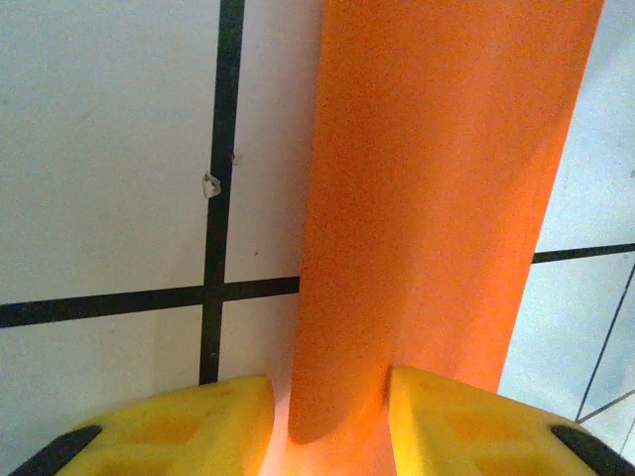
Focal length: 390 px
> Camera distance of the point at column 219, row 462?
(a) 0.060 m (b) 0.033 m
(a)
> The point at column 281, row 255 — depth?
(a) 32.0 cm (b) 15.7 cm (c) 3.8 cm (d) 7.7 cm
(d)
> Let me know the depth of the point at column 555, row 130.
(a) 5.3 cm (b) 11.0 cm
(b)
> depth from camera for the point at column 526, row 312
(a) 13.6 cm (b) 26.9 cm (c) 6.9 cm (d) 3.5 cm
(a)
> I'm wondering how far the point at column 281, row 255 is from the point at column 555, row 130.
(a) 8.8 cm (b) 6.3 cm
(a)
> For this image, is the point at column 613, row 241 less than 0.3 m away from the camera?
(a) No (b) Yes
(b)
